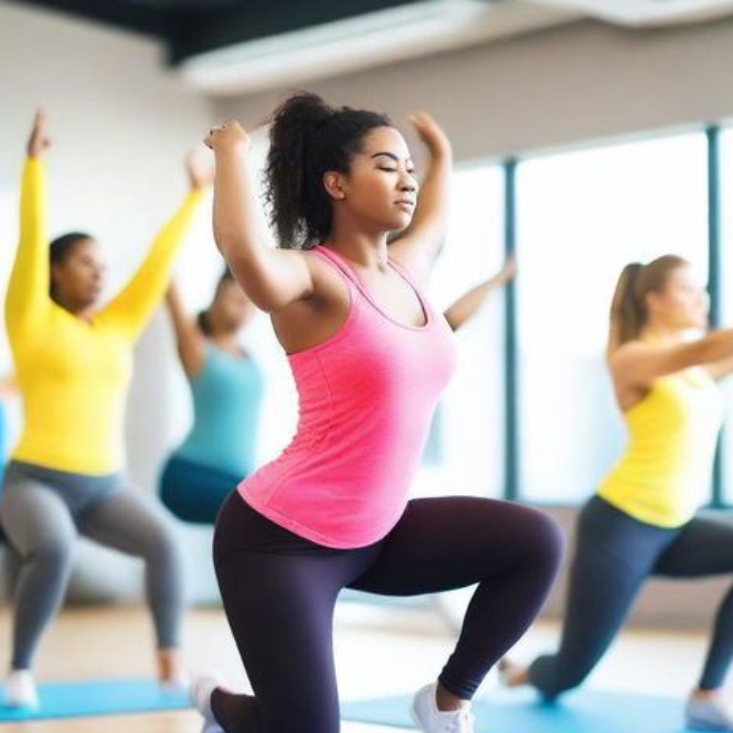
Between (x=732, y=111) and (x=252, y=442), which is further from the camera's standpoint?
(x=732, y=111)

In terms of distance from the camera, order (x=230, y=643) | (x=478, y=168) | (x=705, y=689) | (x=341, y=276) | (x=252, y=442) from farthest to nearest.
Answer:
(x=478, y=168), (x=230, y=643), (x=252, y=442), (x=705, y=689), (x=341, y=276)

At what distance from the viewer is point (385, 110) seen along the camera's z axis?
25.2 ft

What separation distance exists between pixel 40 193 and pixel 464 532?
5.39 feet

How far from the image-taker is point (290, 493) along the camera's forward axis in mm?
2734

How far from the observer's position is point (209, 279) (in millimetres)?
8431

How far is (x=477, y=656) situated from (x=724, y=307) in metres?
4.14

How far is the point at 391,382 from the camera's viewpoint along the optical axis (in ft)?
8.80

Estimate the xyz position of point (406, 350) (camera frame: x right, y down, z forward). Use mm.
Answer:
(68, -27, 2699)

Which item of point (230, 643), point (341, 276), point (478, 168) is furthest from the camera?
point (478, 168)

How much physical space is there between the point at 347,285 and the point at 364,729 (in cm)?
140

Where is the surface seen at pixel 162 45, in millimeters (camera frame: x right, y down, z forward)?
(-1060, -1668, 8265)

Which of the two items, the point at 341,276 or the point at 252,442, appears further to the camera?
the point at 252,442

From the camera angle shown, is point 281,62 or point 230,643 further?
point 281,62

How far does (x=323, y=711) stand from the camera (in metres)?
2.74

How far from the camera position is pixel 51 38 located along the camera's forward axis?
310 inches

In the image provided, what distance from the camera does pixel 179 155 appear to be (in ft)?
27.4

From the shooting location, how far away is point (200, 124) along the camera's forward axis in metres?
8.48

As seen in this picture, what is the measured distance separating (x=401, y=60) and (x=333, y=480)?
529cm

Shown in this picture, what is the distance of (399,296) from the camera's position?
280 cm

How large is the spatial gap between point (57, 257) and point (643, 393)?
1.56 meters

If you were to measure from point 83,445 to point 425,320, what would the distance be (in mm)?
1606

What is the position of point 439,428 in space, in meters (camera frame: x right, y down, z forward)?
(0.36, 0.30, 7.75)
